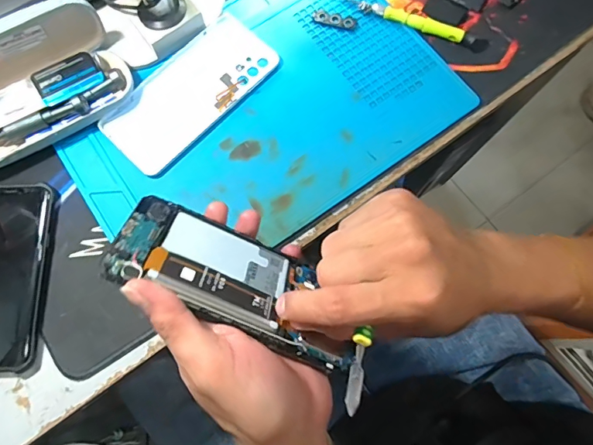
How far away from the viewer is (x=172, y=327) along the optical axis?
219 millimetres

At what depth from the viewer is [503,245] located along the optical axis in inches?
11.14

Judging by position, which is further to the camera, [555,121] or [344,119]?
[555,121]

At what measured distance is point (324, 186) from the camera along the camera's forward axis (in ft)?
1.242

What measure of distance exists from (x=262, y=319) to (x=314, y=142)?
187 mm

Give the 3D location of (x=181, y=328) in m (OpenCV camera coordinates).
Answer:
(-0.058, 0.053, 0.220)

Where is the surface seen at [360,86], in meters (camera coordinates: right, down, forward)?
(0.058, -0.126, 0.406)

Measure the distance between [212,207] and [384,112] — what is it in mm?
193

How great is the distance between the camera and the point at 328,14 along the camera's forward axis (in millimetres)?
422

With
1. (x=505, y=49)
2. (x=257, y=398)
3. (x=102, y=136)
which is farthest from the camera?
(x=505, y=49)

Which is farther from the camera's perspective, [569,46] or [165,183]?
[569,46]

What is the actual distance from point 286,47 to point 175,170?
0.520 ft

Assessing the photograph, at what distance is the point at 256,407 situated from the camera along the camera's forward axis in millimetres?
217

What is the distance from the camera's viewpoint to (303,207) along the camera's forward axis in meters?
0.373

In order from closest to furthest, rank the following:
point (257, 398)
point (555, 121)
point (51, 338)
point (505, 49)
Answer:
point (257, 398)
point (51, 338)
point (505, 49)
point (555, 121)

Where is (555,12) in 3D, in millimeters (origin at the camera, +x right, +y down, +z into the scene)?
(249, -203, 431)

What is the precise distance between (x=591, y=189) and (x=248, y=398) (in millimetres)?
1216

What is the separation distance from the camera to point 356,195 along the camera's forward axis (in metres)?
0.385

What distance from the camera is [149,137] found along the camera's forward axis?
383 millimetres

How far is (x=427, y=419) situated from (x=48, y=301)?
35.7 cm

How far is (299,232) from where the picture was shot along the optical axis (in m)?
0.372

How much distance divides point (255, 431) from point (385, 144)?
0.264 m
